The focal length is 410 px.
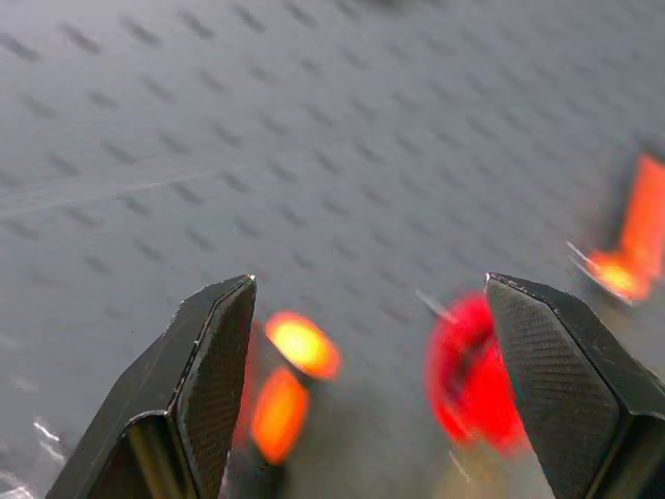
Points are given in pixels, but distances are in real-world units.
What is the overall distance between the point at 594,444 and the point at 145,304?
0.190 m

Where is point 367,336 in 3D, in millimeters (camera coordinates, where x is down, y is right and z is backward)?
(50, 21, -246)

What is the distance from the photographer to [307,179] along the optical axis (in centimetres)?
21.4

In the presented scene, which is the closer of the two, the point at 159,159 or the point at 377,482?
the point at 159,159

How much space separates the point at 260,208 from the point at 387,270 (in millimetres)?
83

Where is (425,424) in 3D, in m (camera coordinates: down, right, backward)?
(0.116, 0.063, -0.273)

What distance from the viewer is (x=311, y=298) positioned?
0.751 feet

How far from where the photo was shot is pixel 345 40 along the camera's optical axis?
0.205 meters

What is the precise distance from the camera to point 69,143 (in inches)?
6.95

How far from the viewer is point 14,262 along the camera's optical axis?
178 mm

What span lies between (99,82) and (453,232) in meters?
0.200

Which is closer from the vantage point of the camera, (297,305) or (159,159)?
(159,159)

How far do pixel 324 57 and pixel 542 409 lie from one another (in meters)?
0.184

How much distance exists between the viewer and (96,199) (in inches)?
7.25

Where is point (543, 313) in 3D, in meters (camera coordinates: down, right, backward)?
(0.012, 0.041, -0.079)

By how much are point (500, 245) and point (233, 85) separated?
0.605 ft

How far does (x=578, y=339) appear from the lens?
70 mm

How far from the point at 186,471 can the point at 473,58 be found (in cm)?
24.1

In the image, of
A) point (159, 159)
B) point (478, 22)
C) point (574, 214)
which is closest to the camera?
point (159, 159)

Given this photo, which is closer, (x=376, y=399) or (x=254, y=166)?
(x=254, y=166)

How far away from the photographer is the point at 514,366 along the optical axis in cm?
9.4

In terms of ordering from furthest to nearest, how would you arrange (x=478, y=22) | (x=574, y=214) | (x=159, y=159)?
(x=574, y=214) → (x=478, y=22) → (x=159, y=159)

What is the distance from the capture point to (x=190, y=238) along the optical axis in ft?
0.661
